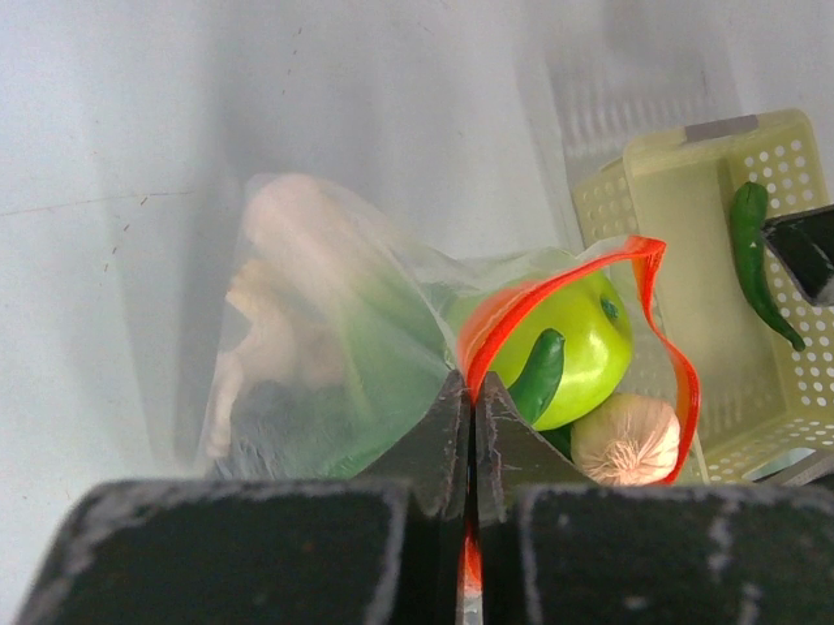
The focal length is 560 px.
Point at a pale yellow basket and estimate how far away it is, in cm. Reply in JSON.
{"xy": [787, 400], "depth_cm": 55.6}
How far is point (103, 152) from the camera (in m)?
0.336
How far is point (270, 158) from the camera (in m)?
0.376
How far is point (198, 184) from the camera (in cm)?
35.7
